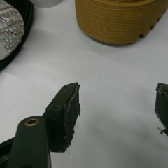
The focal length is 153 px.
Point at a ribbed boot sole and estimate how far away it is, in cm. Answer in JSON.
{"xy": [120, 18], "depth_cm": 13.3}
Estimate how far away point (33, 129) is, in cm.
5.8
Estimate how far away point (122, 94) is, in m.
0.132
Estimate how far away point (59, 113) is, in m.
0.064
